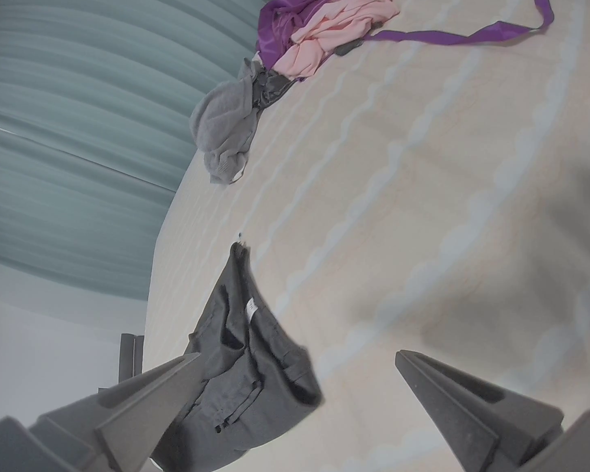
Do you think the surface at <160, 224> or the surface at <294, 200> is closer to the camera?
surface at <294, 200>
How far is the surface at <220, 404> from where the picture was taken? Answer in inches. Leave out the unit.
7.8
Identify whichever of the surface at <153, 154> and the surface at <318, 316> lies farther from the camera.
surface at <153, 154>
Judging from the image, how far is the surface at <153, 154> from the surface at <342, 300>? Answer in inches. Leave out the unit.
68.1
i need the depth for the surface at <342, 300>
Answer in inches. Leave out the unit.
5.9
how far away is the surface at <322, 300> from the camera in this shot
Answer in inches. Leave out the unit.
6.4
